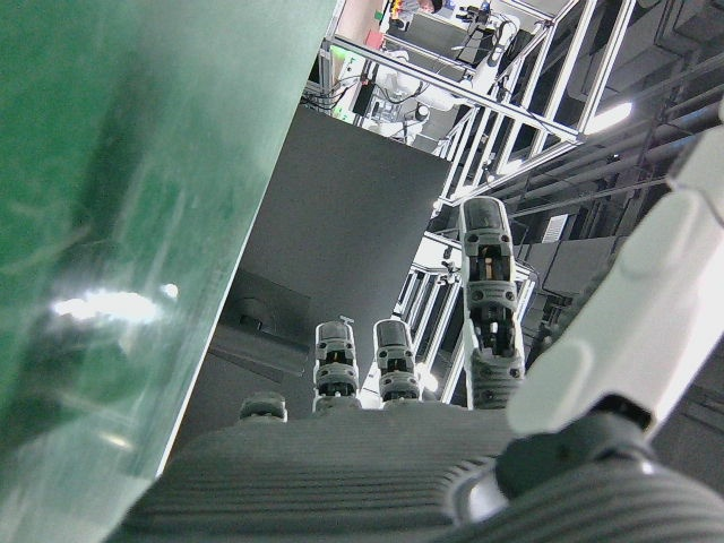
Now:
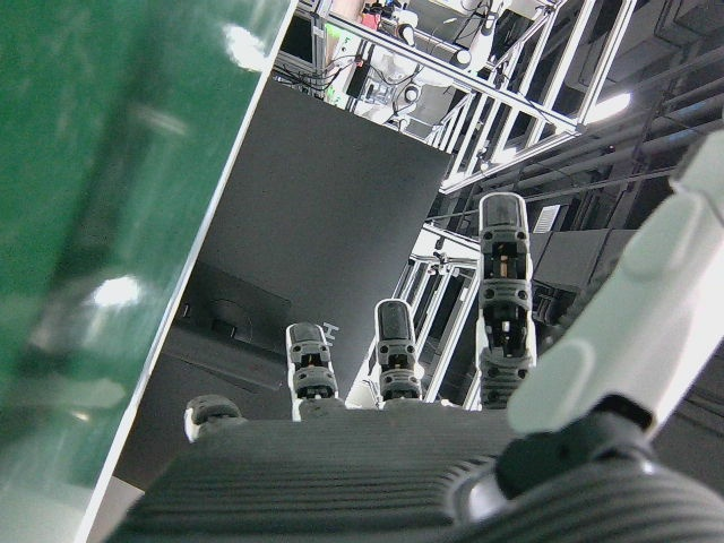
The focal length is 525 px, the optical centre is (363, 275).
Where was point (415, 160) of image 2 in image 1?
[416, 168]
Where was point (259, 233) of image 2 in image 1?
[280, 238]
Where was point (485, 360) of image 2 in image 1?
moved
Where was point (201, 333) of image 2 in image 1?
[232, 326]
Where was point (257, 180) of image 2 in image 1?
[277, 190]
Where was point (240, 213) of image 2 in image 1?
[263, 220]
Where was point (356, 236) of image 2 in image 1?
[367, 238]
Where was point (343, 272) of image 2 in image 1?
[356, 270]
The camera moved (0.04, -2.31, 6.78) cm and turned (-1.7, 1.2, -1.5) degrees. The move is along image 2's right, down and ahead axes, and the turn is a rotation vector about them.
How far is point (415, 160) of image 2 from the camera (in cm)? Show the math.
In image 1: (416, 168)
Lens distortion: small
Without the rotation = (416, 168) rotated by (1.7, -1.2, 1.5) degrees = (408, 153)
Parallax in x = 408 − 415 = -7 px, too small to triangulate
Depth by eye ≈ 55.3 cm
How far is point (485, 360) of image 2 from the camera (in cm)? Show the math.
In image 1: it moved, so can't triangulate
Depth by eye ≈ 18.4 cm
